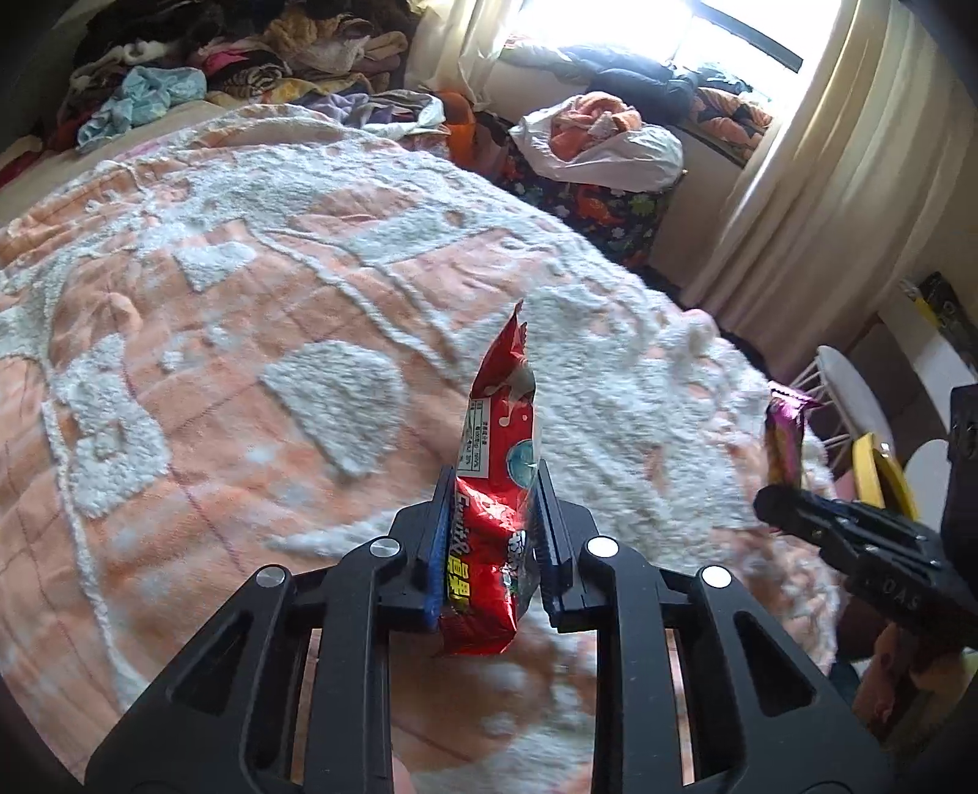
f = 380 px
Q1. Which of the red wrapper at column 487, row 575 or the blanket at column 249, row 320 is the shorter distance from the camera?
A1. red wrapper

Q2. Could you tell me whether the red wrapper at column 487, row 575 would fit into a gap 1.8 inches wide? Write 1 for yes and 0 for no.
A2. 1

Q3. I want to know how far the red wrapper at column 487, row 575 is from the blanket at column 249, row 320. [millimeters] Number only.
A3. 143

